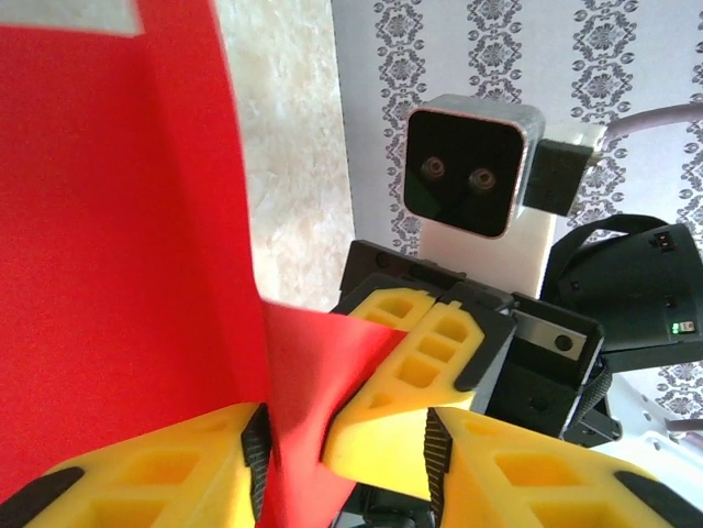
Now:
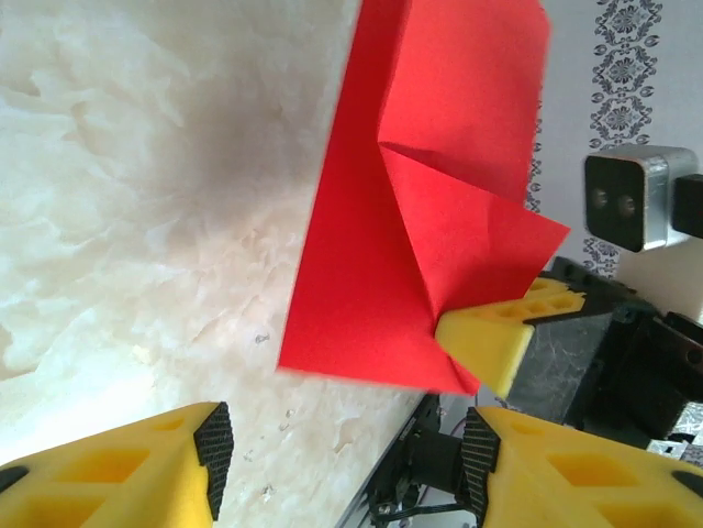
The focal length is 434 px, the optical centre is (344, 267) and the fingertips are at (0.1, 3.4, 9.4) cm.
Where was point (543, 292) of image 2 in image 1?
[415, 315]
